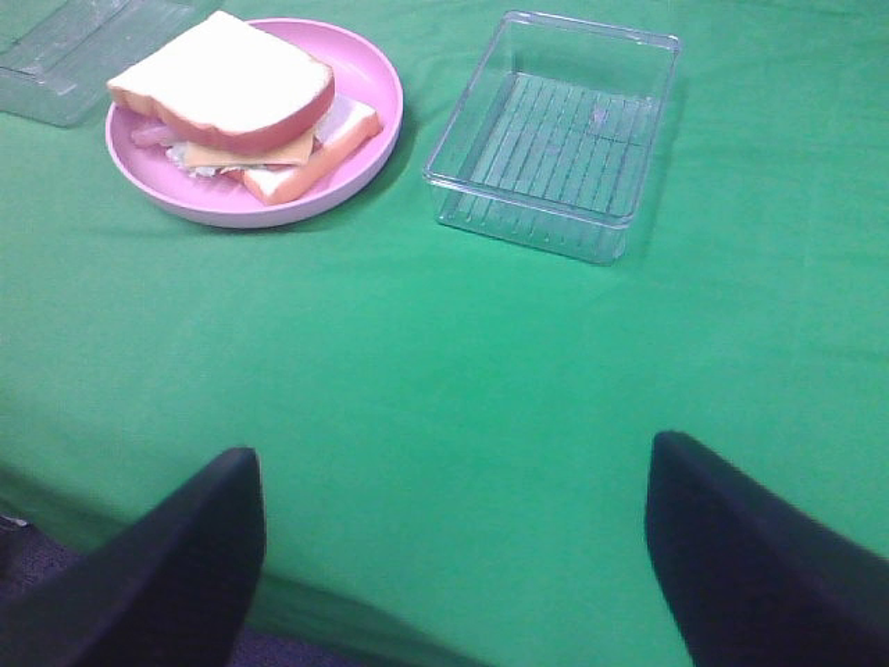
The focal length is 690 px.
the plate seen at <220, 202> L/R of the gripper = left
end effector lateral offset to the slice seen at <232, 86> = 0.137 m to the left
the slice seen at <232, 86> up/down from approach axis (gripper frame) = 0.044 m up
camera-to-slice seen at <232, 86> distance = 0.478 m
